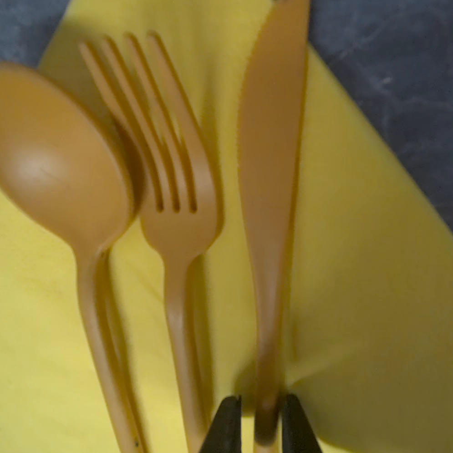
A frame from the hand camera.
Along the gripper frame's vertical axis, how far is the orange spoon @ (46,154) from where the gripper points? Up 7.3 centimetres.
Q: lateral offset of the napkin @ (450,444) from the end effector's fingertips. Right 5.4 centimetres.
How far in front of the tool tip does the orange spoon @ (46,154) sit along the approach axis, ignoring sideways offset? 1.3 centimetres.
